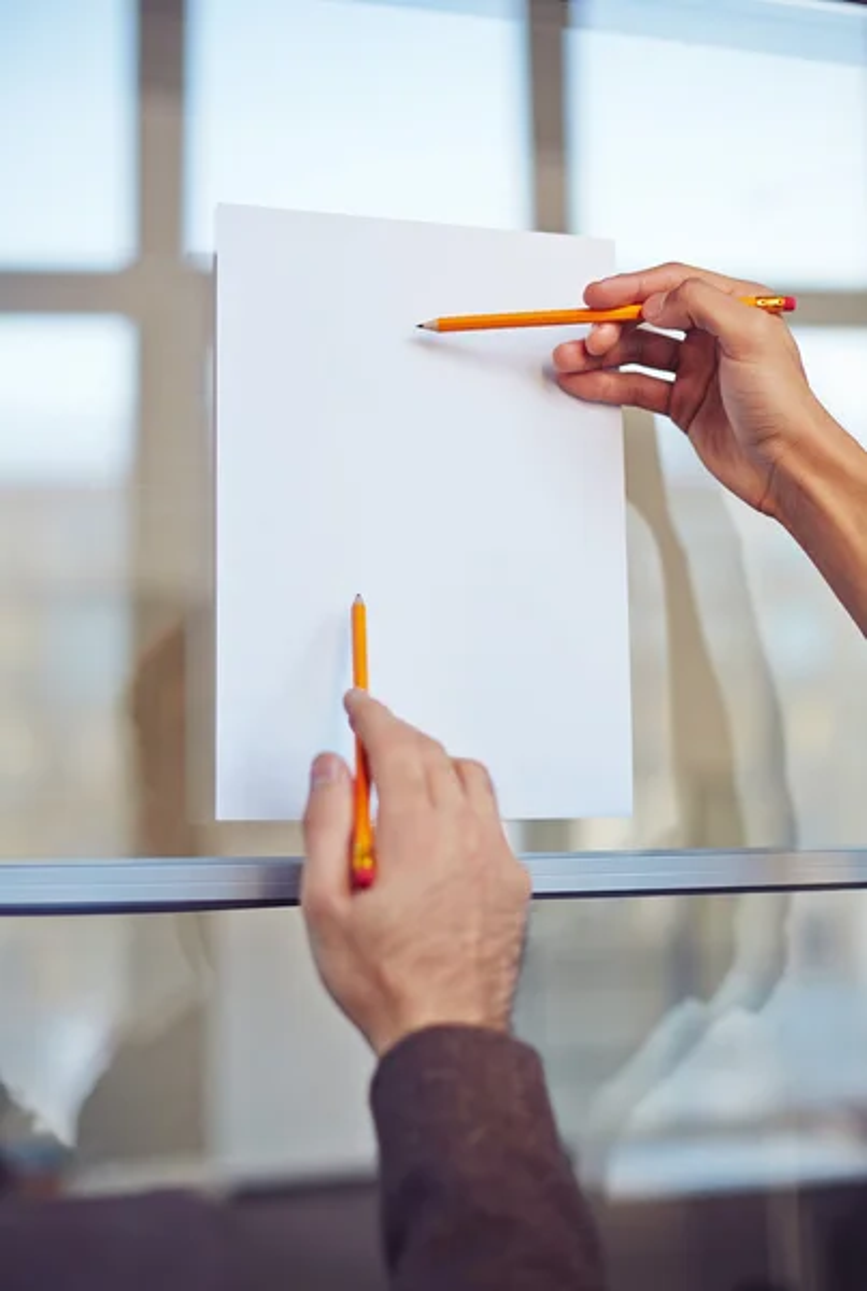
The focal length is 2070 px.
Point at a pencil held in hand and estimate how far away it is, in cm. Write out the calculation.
Position in the image: (577, 315)
Edge pixels: (418, 323), (797, 302)
Span in pixels = sqrt((797 - 418)^2 + (323 - 302)^2) = 380 px
Physical span ≈ 18.8 cm
Distance from the camera = focal length * physical span / span in pixels = 2070 * 18.8 / 380 = 102.4 cm
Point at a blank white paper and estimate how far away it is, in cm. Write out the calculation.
Position in the image: (414, 513)
Edge pixels: (353, 220), (508, 818)
Span in pixels = sqrt((508 - 353)^2 + (818 - 220)^2) = 618 px
Physical span ≈ 30.0 cm
Distance from the camera = focal length * physical span / span in pixels = 2070 * 30.0 / 618 = 100.5 cm
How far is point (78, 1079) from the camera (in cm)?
102.5
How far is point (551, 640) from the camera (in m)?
1.016
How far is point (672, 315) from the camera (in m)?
1.036
